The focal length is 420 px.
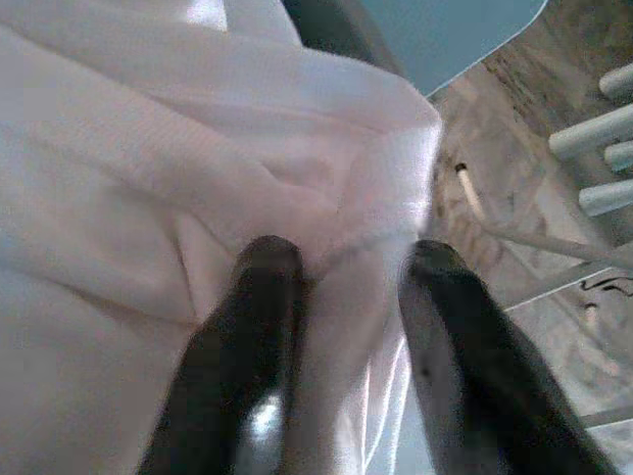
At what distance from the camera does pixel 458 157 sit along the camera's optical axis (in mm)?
934

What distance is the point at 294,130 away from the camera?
0.346ft

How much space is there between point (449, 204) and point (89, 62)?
0.877m

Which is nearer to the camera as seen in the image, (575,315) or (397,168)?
(397,168)

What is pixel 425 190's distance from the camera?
3.67 inches

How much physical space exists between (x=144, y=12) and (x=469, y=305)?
94mm

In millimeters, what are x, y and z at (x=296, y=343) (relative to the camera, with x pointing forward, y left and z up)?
(75, 3, -19)

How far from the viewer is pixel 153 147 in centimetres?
9.1

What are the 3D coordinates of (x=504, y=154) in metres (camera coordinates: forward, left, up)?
(0.991, -0.451, 0.198)

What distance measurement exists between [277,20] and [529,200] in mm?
1016

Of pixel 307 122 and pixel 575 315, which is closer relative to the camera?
pixel 307 122

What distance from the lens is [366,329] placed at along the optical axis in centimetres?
8.4

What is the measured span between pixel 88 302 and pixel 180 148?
0.037 metres

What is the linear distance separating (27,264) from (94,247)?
0.48 inches

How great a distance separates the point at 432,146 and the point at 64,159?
0.081 m

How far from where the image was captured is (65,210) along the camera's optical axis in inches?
3.37

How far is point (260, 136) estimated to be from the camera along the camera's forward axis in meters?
0.103

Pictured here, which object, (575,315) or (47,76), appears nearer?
(47,76)

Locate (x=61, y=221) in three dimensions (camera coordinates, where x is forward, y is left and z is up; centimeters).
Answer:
(8.5, 5.1, 0.3)

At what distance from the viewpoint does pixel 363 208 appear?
0.296 feet

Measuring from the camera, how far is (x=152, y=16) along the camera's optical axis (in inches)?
3.79
